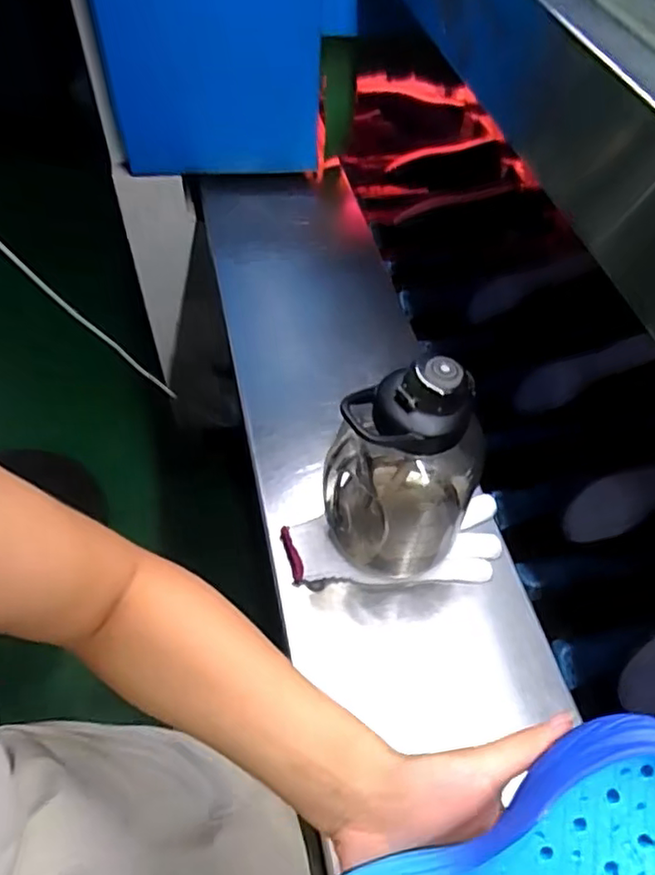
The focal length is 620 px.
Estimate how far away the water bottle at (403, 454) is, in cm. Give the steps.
Edges: (414, 360), (414, 579)
Real span ≈ 18.8 cm
Apparent span = 579 − 360 = 219 px
Depth = focal length × real span ÷ apparent span = 620 × 18.8 ÷ 219 = 53.2 cm
